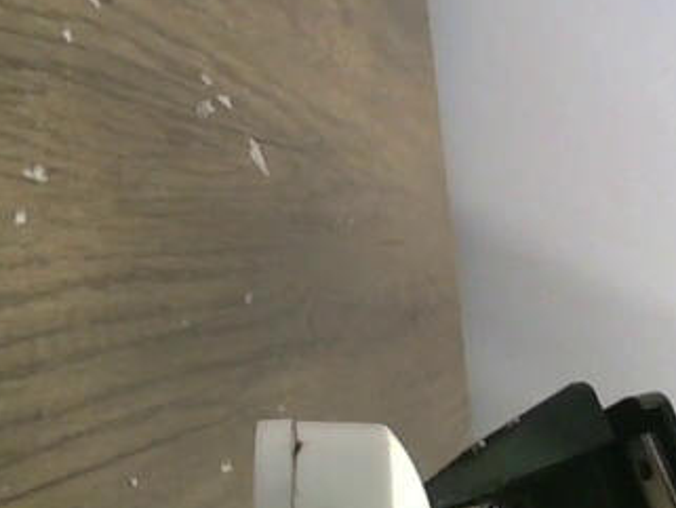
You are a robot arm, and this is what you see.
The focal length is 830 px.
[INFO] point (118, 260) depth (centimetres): 28.6
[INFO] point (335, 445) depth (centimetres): 7.3
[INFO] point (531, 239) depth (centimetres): 79.4
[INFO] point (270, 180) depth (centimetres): 41.4
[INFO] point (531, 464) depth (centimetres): 23.1
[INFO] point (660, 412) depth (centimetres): 24.4
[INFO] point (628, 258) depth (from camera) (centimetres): 76.6
